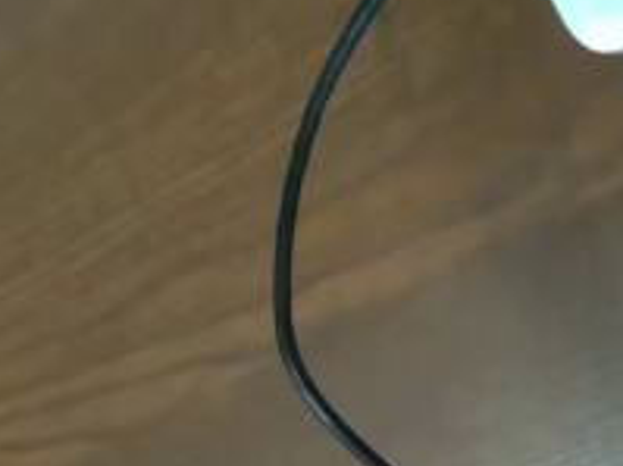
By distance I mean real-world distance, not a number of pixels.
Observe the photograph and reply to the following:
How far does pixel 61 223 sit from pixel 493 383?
0.216m

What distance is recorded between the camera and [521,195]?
382 mm

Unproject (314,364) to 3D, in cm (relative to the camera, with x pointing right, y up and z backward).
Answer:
(0.3, -5.6, -43.2)

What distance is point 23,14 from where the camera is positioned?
0.483 metres

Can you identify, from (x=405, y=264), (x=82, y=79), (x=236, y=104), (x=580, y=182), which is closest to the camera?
(x=580, y=182)

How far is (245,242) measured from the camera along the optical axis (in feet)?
1.449

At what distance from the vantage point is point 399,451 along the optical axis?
41.8cm

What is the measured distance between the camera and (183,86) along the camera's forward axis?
17.63 inches

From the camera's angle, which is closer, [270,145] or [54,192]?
[270,145]

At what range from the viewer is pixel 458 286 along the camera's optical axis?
0.398 metres

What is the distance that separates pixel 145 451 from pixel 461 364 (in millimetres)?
166

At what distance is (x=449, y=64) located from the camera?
39.0cm

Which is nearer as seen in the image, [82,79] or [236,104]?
[236,104]

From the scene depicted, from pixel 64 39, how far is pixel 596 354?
27.1cm

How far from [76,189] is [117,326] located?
6.5 centimetres

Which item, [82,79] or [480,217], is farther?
[82,79]

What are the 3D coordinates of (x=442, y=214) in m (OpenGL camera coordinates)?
(0.053, 0.007, -0.398)

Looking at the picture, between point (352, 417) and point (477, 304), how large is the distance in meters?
0.076

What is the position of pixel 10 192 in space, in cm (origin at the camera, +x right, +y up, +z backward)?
(-13.8, 1.8, -49.9)

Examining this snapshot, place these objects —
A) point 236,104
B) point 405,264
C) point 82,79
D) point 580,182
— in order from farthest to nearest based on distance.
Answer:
point 82,79 > point 236,104 > point 405,264 > point 580,182

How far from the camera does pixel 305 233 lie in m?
0.428

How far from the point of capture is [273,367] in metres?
0.442

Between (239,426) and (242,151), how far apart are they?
0.398 ft
